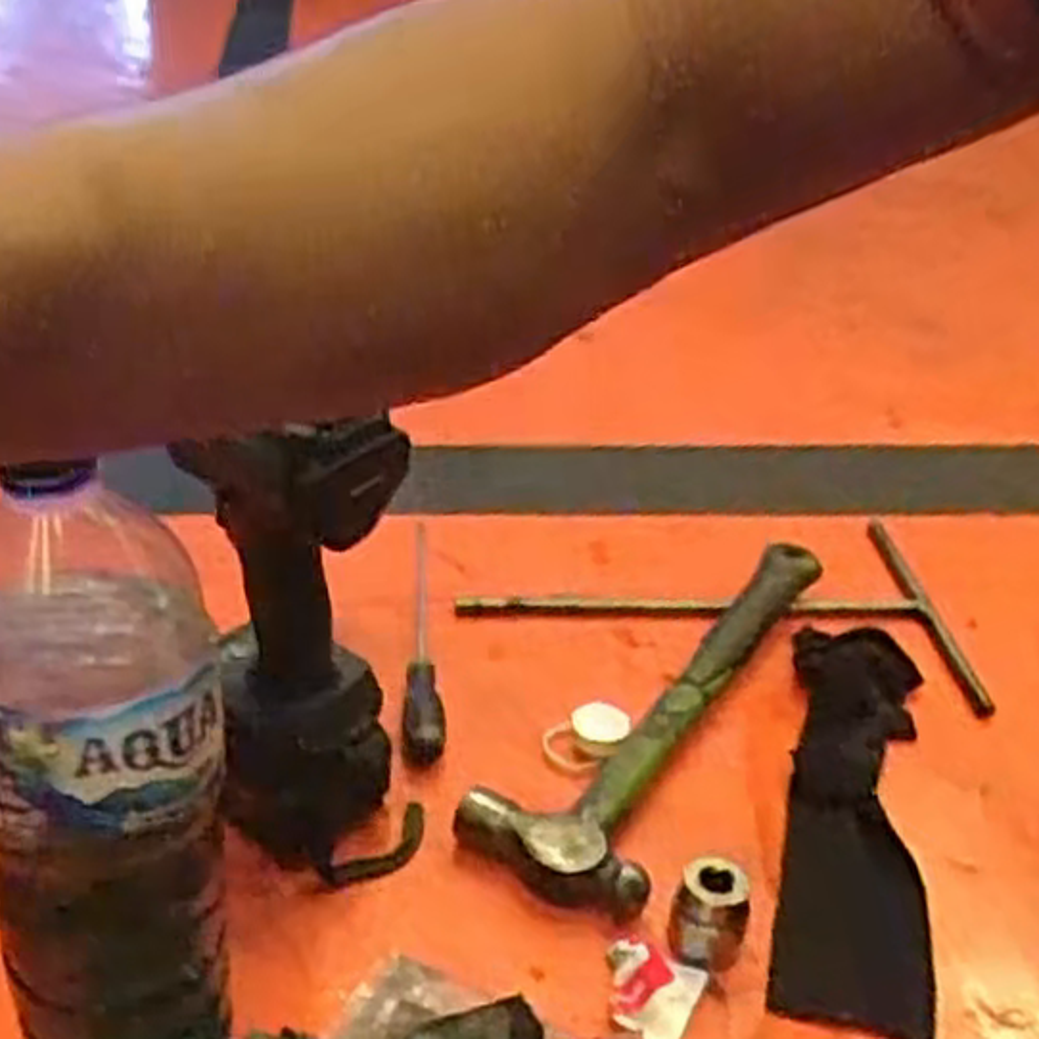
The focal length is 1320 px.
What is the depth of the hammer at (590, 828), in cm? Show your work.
Edges: (771, 543), (575, 909)
Physical size parallel to the image plane ≈ 23.9 cm
Size in pixels = √((771 - 575)² + (909 - 543)²) = 415 px
Distance from the camera = focal length · physical size / size in pixels = 1320 · 23.9 / 415 = 76.0 cm
